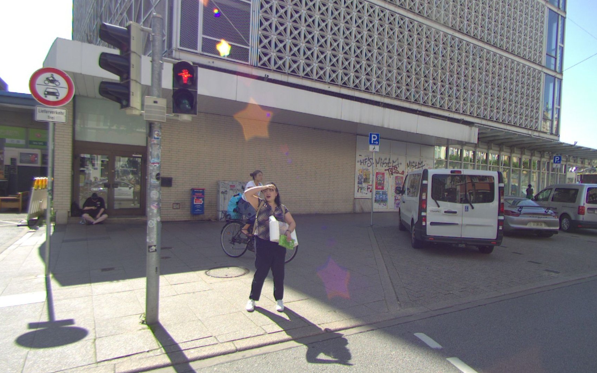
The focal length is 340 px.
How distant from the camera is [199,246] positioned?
774cm

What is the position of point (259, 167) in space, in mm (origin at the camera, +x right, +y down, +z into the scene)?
(-1586, -752, 14059)

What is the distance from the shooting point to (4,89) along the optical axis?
16.7 metres

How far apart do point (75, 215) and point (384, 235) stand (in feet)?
31.5

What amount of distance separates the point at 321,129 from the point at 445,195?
28.1 feet

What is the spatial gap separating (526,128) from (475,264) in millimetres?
19959

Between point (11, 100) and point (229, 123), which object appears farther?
point (11, 100)

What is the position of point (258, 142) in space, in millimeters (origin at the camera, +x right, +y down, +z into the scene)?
(-1619, -1711, 13982)

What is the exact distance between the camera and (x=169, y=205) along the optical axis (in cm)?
1238

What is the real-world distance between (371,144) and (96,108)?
9470 mm

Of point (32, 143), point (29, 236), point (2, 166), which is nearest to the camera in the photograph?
point (29, 236)

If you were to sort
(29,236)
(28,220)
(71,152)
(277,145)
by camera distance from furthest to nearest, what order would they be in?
(277,145) > (71,152) > (28,220) > (29,236)

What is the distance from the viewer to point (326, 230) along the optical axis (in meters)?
10.3

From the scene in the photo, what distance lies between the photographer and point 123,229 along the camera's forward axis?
9.74 m

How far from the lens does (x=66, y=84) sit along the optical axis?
18.3 feet

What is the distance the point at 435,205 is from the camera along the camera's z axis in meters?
7.71

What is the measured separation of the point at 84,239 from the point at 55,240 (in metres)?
0.56

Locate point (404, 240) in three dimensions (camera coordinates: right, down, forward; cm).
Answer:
(285, 140, 909)

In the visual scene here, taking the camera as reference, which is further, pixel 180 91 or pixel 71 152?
pixel 71 152

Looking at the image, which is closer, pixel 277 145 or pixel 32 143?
pixel 277 145

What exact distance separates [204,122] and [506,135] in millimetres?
16709

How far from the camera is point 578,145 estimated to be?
2377 centimetres

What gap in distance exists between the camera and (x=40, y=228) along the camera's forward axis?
9.75 meters
